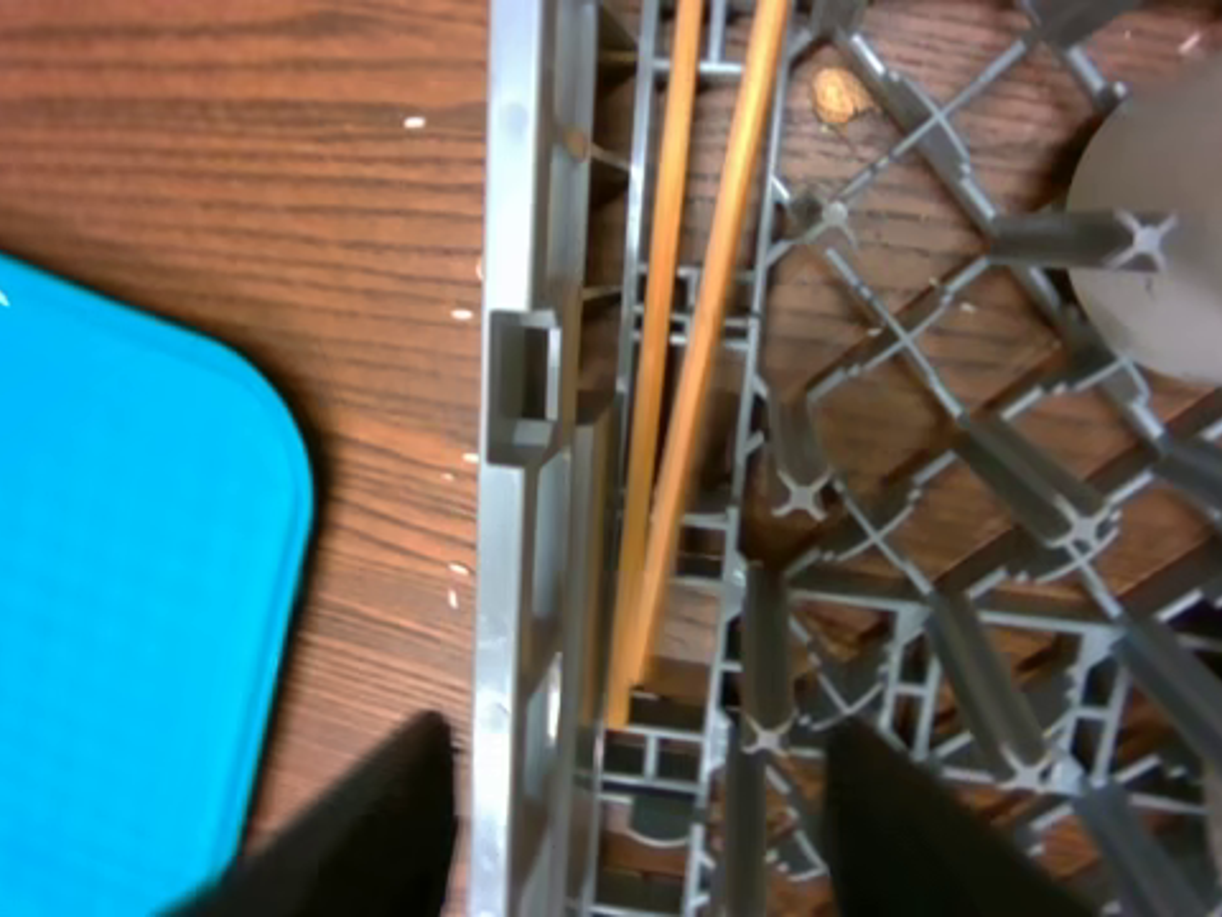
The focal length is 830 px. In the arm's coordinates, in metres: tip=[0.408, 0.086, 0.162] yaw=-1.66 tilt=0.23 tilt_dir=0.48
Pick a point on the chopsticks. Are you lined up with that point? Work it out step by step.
Chopsticks: pixel (696, 360)
Going straight down, the gripper lands at: (705, 449)
Gap right in the picture ≈ -0.002 m
Gap up in the picture ≈ 0.028 m
Picture right, in the arm's axes = (cos(yaw), sin(yaw)) = (cos(-1.66), sin(-1.66)) = (-0.089, -0.996)
Picture up, in the arm's axes = (-sin(yaw), cos(yaw)) = (0.996, -0.089)
Move = gap right × picture right + gap up × picture up = -0.002 × (-0.089, -0.996) + 0.028 × (0.996, -0.089) = (0.028, -0.001) m
New position = tip + move = (0.408, 0.086) + (0.028, -0.001) = (0.436, 0.085) m
Distance to move = √(0.028² + (-0.001)²) = 0.028 m
Lined up (within 0.02 m)? 0.028 ≥ 0.02, so no
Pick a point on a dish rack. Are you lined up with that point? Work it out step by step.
Dish rack: pixel (512, 513)
Going straight down, the gripper lands at: (705, 449)
Gap right in the picture ≈ -0.033 m
Gap up in the picture ≈ 0.007 m (measured in the arm's xy plane; from this camera angle, the point appears below the landing spot)
Picture right, in the arm's axes = (cos(yaw), sin(yaw)) = (cos(-1.66), sin(-1.66)) = (-0.089, -0.996)
Picture up, in the arm's axes = (-sin(yaw), cos(yaw)) = (0.996, -0.089)
Move = gap right × picture right + gap up × picture up = -0.033 × (-0.089, -0.996) + 0.007 × (0.996, -0.089) = (0.010, 0.032) m
New position = tip + move = (0.408, 0.086) + (0.010, 0.032) = (0.418, 0.118) m
Distance to move = √(0.010² + 0.032²) = 0.034 m
Lined up (within 0.02 m)? 0.034 ≥ 0.02, so no
